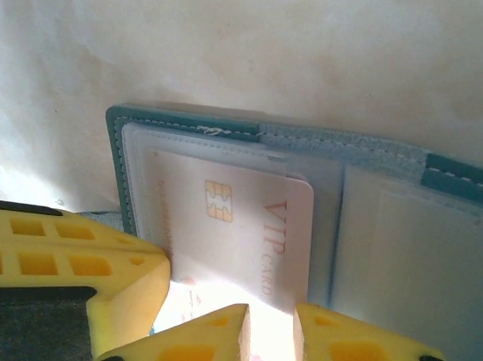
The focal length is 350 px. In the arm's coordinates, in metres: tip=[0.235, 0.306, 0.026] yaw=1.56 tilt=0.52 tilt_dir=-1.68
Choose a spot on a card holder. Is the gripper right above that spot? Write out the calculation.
Card holder: at (431, 244)
Going straight down, the gripper lands at: (280, 309)
Gap right in the picture ≈ 0.034 m
Gap up in the picture ≈ 0.028 m
Picture right, in the arm's axes = (cos(yaw), sin(yaw)) = (cos(1.56), sin(1.56)) = (0.011, 1.000)
Picture up, in the arm's axes = (-sin(yaw), cos(yaw)) = (-1.000, 0.011)
Move = gap right * picture right + gap up * picture up = 0.034 * (0.011, 1.000) + 0.028 * (-1.000, 0.011) = (-0.028, 0.034) m
New position = tip + move = (0.235, 0.306) + (-0.028, 0.034) = (0.207, 0.340) m
Distance to move = sqrt((-0.028)^2 + 0.034^2) = 0.044 m
Lined up (within 0.02 m)? 0.044 >= 0.02, so no
